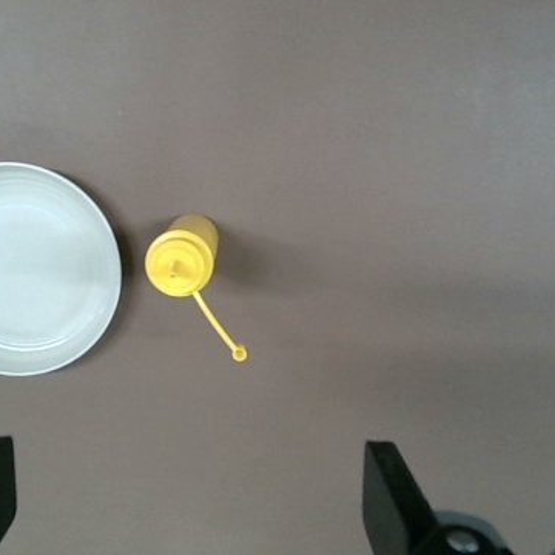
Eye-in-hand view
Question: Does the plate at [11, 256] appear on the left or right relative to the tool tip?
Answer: Left, I think.

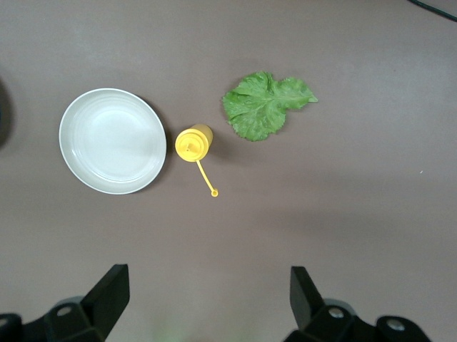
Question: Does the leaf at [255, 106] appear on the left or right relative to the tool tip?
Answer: Right, I think.

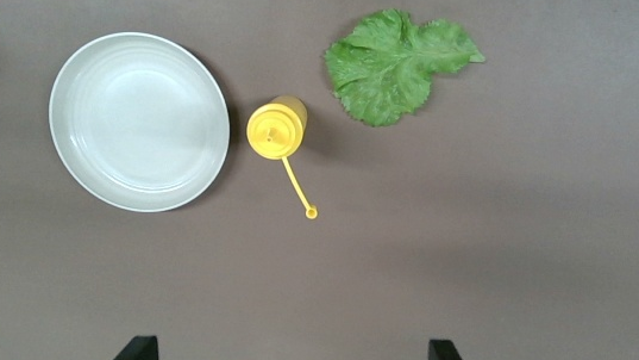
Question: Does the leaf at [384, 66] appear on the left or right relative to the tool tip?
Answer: Right, I think.

